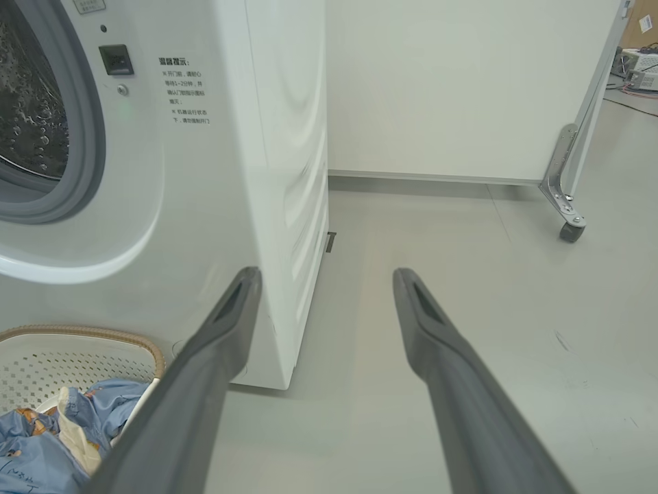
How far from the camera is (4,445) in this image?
0.354m

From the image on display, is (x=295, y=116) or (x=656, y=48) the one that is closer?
(x=295, y=116)

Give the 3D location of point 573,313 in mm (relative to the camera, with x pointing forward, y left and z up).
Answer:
(642, -456, -125)

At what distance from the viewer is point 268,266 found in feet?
1.153

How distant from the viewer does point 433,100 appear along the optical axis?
0.791 metres

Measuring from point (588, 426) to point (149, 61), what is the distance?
67.2cm

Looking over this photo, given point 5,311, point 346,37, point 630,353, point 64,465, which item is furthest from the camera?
point 346,37

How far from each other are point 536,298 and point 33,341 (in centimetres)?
85.1

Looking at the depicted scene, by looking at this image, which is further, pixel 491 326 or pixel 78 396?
pixel 491 326

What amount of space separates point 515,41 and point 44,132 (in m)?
0.927

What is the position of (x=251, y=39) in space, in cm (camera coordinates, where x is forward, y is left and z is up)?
(25.7, 6.1, 16.3)

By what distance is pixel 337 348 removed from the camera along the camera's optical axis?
22.89 inches

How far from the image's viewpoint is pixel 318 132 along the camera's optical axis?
586 mm

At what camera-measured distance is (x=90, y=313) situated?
0.420 m

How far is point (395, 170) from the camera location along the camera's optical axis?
0.903m

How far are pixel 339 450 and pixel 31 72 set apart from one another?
0.776 m

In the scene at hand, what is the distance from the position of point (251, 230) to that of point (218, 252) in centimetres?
4.8

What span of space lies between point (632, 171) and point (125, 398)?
1488mm

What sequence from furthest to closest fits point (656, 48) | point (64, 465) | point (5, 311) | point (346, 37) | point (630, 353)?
point (656, 48) > point (346, 37) > point (630, 353) > point (5, 311) > point (64, 465)

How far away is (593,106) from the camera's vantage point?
0.786 meters

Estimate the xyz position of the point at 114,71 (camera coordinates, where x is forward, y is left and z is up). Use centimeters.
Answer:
(24.4, 16.4, 13.5)

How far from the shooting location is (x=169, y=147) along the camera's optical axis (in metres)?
0.261

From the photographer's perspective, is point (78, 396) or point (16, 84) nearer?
point (78, 396)
